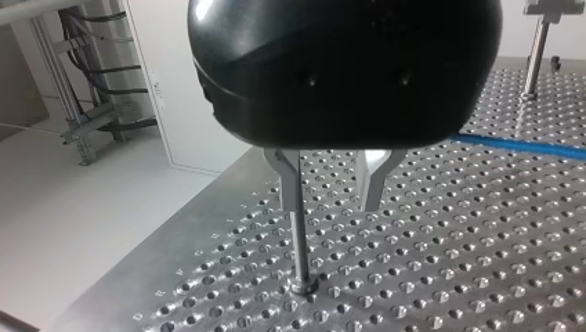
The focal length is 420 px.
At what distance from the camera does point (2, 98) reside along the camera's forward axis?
7.280ft

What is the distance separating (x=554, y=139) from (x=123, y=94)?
1.920 m

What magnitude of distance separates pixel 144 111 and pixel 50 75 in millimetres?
415

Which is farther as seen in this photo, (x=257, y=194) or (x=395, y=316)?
(x=257, y=194)

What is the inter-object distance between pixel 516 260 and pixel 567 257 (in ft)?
0.105

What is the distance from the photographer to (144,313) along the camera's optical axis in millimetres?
258

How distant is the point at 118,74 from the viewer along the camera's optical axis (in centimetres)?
192.3

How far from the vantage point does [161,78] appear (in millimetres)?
1570

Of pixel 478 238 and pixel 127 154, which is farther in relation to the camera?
pixel 127 154

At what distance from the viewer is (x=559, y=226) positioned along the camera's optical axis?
11.64 inches

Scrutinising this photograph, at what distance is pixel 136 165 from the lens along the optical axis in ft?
6.113

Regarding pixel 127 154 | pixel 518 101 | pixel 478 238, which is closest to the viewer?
pixel 478 238

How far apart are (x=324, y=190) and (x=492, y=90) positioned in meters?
0.291

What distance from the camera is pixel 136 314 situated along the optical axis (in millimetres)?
257

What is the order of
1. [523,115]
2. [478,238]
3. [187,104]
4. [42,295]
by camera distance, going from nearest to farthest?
[478,238] → [523,115] → [42,295] → [187,104]

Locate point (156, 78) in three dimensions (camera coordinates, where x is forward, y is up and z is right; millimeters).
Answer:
(1579, 378, -528)

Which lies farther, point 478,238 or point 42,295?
point 42,295

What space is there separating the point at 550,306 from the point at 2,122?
267.0cm

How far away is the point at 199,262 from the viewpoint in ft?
0.961

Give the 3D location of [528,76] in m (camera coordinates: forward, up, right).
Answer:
(0.477, 0.116, 0.262)

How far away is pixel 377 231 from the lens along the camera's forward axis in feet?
1.006

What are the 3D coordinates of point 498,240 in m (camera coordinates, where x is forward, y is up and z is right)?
(0.289, -0.042, 0.137)

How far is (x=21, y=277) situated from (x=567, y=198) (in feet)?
4.895
